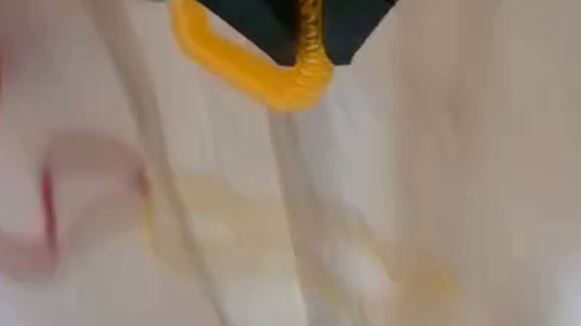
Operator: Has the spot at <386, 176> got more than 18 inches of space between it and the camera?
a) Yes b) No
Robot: b
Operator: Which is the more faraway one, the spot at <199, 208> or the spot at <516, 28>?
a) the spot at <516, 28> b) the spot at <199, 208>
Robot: b
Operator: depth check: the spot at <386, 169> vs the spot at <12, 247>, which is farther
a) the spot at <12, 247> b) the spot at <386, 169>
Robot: a
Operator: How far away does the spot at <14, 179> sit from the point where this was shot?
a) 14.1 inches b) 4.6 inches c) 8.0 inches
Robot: c
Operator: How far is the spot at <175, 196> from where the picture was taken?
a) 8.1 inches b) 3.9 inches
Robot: a
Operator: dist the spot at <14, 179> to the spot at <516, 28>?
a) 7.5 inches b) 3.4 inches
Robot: a
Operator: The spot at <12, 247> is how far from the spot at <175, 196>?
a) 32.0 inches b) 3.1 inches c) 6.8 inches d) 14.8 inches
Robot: b
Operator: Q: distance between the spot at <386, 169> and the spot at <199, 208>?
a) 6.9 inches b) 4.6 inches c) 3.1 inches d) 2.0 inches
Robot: c
